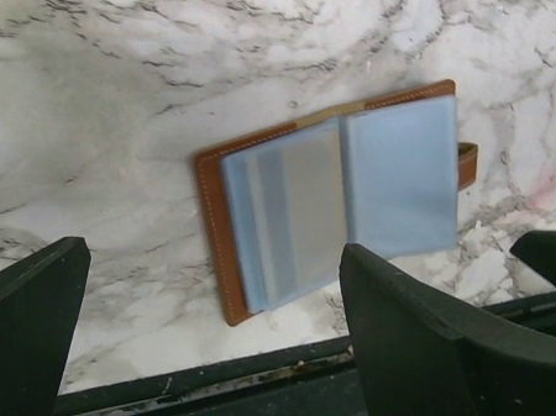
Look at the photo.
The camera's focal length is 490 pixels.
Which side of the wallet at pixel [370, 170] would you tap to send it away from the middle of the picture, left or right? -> left
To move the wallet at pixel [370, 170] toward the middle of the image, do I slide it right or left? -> left
